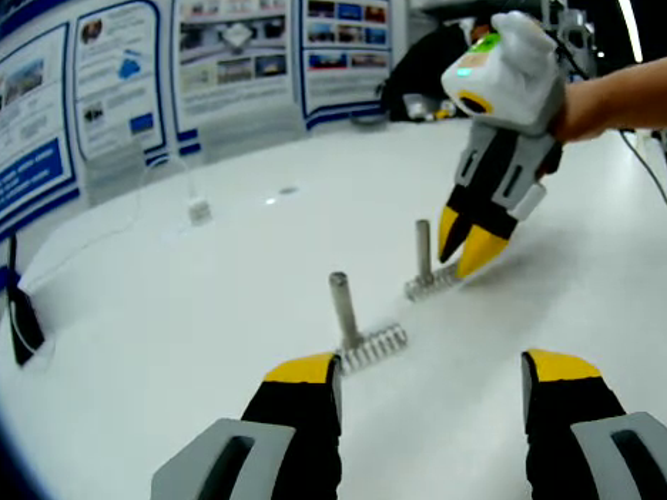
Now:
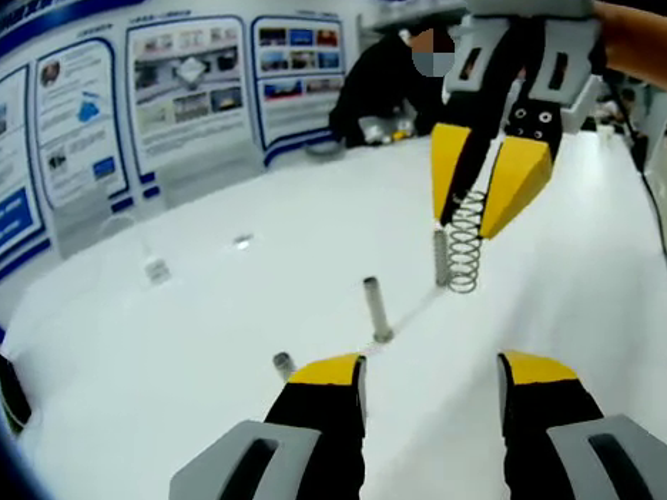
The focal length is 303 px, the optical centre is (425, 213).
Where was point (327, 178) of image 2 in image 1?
[368, 148]
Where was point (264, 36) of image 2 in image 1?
[312, 7]
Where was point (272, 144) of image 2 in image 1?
[314, 112]
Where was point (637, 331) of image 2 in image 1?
[650, 315]
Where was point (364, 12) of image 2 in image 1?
out of view
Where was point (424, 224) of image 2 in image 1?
hidden
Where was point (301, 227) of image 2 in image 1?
[342, 188]
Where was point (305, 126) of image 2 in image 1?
[348, 98]
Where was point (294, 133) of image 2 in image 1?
[336, 104]
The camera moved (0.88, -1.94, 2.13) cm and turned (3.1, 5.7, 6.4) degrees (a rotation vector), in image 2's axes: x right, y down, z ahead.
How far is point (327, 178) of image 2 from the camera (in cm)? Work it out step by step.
Same point in image 1: (368, 148)
Lens distortion: small
With the camera's turn undone = (368, 148) rotated by (-3.1, -5.7, -6.4) degrees = (331, 172)
Parallax in y = 172 − 178 = -6 px, too small to triangulate
Depth by eye ≈ 81.3 cm
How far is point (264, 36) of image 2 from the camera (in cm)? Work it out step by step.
Same point in image 1: (312, 7)
Lens distortion: too large to triangulate
Depth by eye ≈ 181.6 cm
